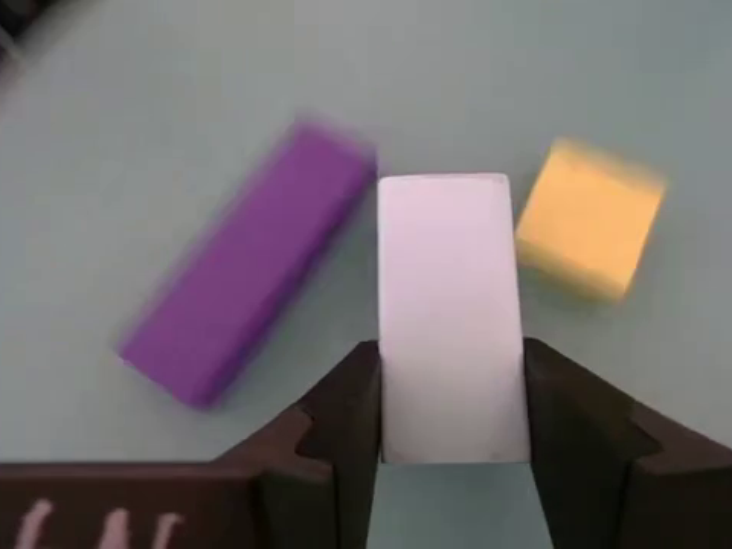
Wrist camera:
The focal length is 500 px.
<question>Estimate depth: the spot at pixel (349, 508). Use a full sentence.</question>
<answer>Relative to the camera, the spot at pixel (349, 508) sits at a depth of 2.8 inches.</answer>
<question>Depth to the spot at pixel (20, 57), please. Use a full sentence.</question>
<answer>The range from the camera to the spot at pixel (20, 57) is 6.0 inches.</answer>
<question>what depth is the spot at pixel (279, 243) at
Use a full sentence.</question>
<answer>The spot at pixel (279, 243) is at a depth of 4.8 inches.</answer>
<question>Please tell me whether the spot at pixel (577, 218) or the spot at pixel (96, 159) is farther from the camera. Use a full sentence.</question>
<answer>For the spot at pixel (577, 218) versus the spot at pixel (96, 159), the deeper object is the spot at pixel (96, 159).</answer>
<question>In this picture, how far from the camera is the spot at pixel (389, 37)? Use a full sentence.</question>
<answer>Along the camera's viewing axis, the spot at pixel (389, 37) is 6.1 inches out.</answer>
<question>how far apart the spot at pixel (389, 37) and the spot at pixel (577, 218)
Use a full sentence.</question>
<answer>The actual distance between the spot at pixel (389, 37) and the spot at pixel (577, 218) is close to 3.3 inches.</answer>
